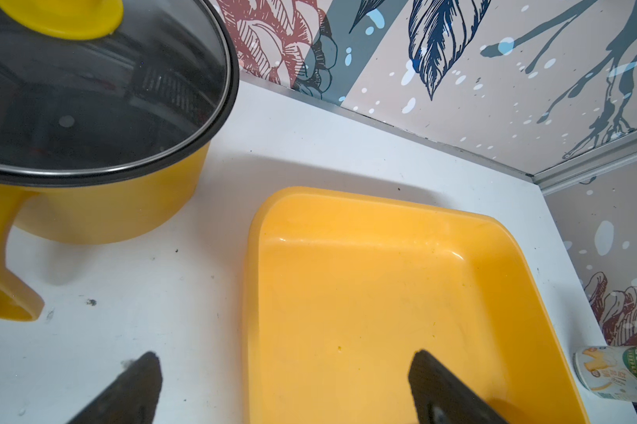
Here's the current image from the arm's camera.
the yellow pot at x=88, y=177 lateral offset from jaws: Left 8.3 centimetres.
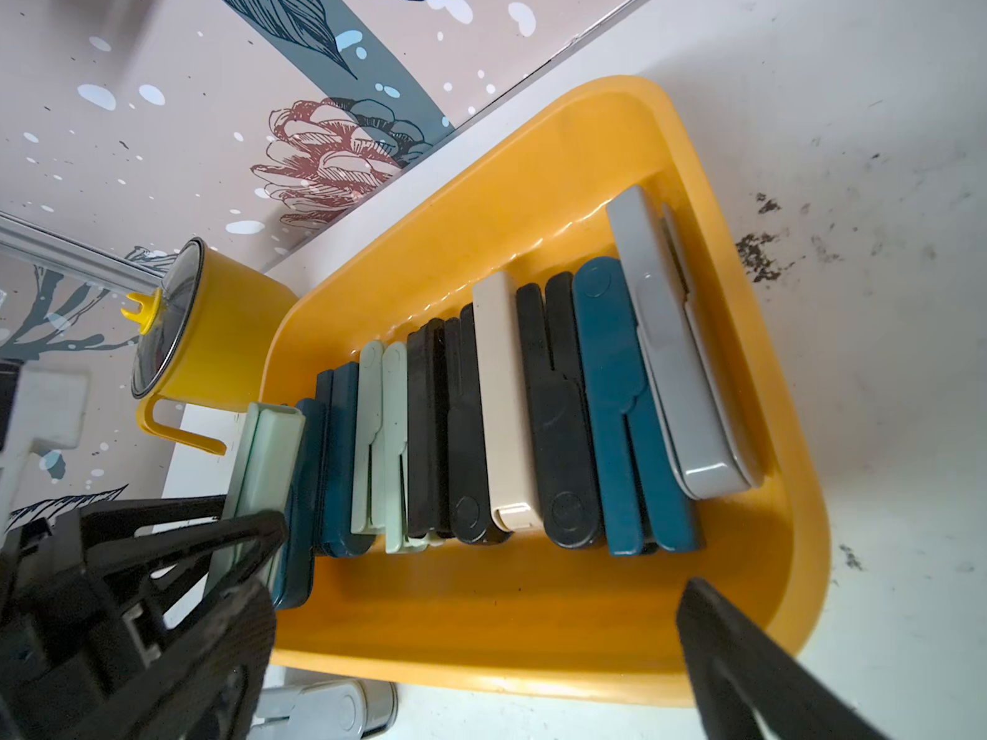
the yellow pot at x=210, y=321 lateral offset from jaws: Left 26.5 centimetres.
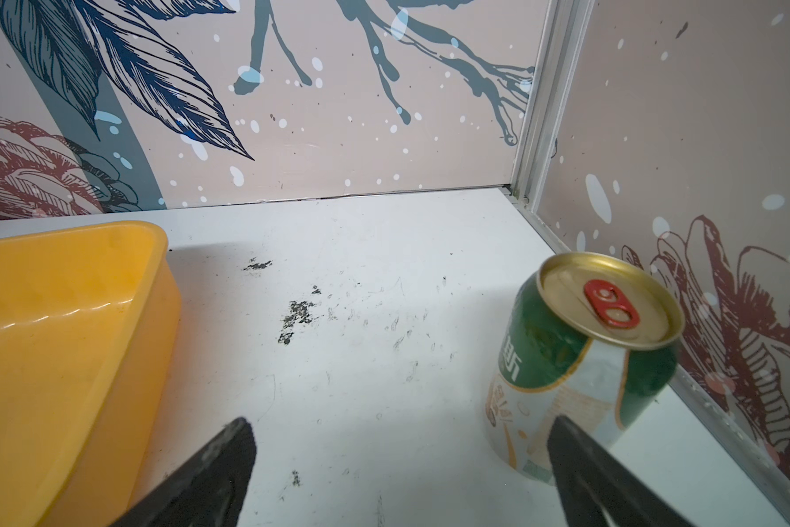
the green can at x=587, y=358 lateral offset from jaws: Right 6.9 centimetres.
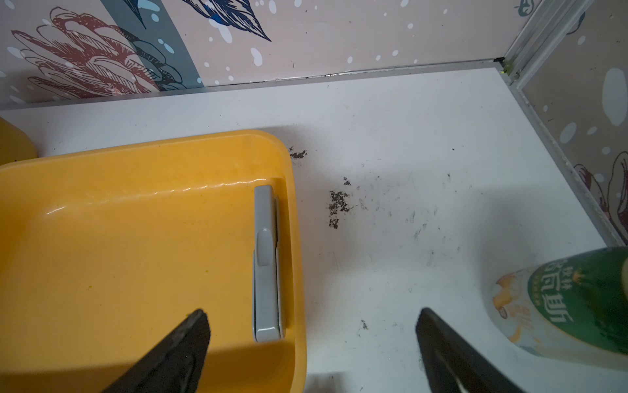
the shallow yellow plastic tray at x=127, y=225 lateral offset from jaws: Left 23.2 centimetres.
